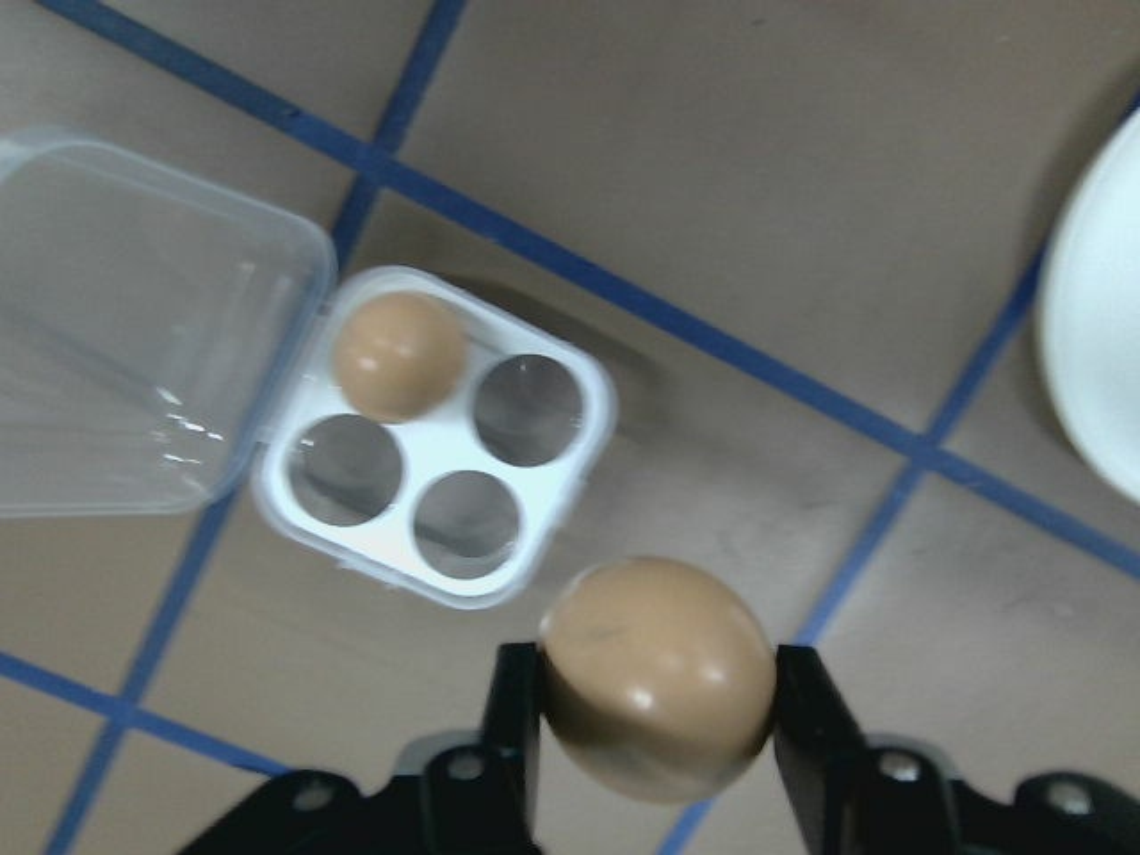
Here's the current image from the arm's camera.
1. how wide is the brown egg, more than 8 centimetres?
no
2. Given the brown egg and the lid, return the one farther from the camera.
the lid
